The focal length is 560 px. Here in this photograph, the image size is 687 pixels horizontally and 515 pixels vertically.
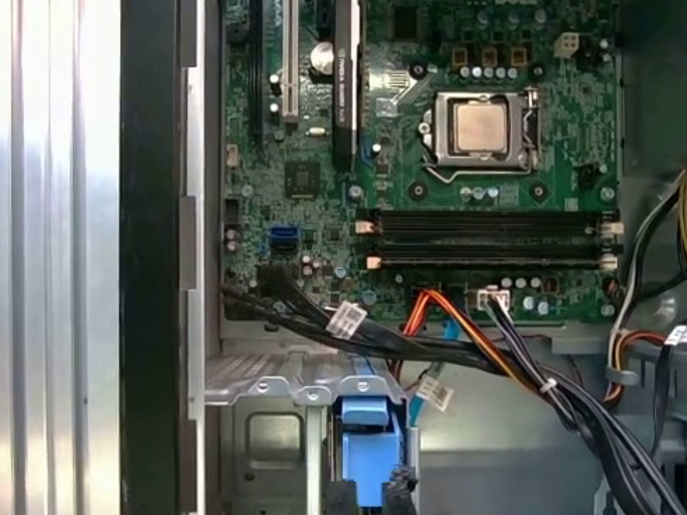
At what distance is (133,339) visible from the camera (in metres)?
0.179

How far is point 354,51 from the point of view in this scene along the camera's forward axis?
0.911ft

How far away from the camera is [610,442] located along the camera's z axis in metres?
0.258

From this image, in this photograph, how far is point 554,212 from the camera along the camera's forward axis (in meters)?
0.340

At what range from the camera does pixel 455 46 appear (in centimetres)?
34.9

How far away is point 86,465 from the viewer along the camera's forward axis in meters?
0.346

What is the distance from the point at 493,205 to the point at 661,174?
0.371 ft

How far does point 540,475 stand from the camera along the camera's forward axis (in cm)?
35.4

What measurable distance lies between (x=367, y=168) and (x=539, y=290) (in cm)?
12.9

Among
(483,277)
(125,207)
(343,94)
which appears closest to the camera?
(125,207)

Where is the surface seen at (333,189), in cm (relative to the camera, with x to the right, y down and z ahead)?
(-0.6, -4.1, 34.2)

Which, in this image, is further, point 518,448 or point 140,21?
point 518,448

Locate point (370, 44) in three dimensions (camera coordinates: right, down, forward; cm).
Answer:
(1.6, -13.2, 34.9)

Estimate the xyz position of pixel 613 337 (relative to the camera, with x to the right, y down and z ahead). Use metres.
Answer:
(0.162, 0.048, 0.331)

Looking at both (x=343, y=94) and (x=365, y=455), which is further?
(x=343, y=94)

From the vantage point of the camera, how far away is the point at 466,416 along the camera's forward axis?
35.5cm

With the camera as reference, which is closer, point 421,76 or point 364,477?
point 364,477

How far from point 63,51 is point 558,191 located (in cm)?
32.8

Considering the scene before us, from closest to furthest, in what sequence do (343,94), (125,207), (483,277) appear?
(125,207)
(343,94)
(483,277)

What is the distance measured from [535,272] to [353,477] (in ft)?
0.652

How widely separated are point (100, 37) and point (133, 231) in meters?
0.240

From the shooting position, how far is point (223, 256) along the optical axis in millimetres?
336

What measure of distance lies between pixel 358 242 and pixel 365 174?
0.140 feet
